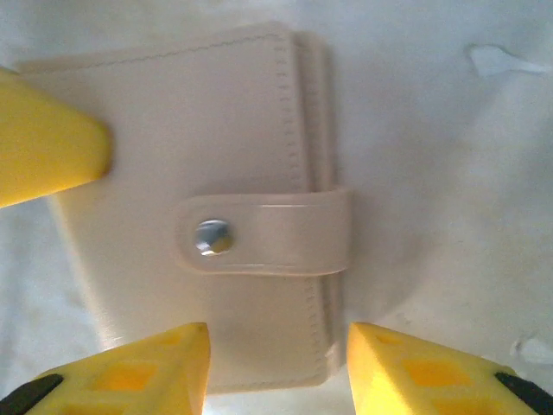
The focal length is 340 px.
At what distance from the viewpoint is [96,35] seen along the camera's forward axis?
0.132 meters

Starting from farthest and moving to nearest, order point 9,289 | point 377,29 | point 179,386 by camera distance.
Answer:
1. point 9,289
2. point 377,29
3. point 179,386

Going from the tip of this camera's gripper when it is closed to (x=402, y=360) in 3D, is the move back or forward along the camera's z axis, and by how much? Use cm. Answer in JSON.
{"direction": "back", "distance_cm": 2.4}

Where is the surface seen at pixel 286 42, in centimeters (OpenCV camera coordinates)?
(0.3, -4.5, 8.9)

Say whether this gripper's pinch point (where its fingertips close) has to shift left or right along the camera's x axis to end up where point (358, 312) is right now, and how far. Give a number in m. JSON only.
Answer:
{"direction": "right", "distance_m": 0.024}

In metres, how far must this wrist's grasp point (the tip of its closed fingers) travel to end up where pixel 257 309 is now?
0.012

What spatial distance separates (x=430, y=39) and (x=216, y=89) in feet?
0.182

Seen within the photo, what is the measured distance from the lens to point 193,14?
4.36 inches

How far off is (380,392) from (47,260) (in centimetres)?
17.8

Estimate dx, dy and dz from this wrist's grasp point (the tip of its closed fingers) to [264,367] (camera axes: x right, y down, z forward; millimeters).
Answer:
(-4, 15, 14)

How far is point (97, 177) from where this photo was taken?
0.317 feet

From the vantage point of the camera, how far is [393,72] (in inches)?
3.46

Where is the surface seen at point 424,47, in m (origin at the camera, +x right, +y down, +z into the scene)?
(0.037, -0.041, 0.084)

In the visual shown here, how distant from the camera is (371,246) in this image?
0.099 metres

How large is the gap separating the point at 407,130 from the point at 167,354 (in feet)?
0.260

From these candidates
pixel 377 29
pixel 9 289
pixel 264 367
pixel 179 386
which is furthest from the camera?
pixel 9 289

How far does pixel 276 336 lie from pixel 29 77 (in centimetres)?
10.4

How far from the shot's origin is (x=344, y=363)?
11.0 cm

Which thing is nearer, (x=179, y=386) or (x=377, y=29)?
(x=179, y=386)

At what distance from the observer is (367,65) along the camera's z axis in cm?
9.0

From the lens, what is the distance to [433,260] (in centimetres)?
9.2

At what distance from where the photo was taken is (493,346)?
0.089 m

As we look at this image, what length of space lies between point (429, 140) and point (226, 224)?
0.057 m

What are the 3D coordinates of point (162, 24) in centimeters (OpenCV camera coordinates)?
(-4.0, -6.5, 11.7)

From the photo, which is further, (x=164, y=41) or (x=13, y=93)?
(x=164, y=41)

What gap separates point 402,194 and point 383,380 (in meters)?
0.048

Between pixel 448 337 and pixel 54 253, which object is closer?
pixel 448 337
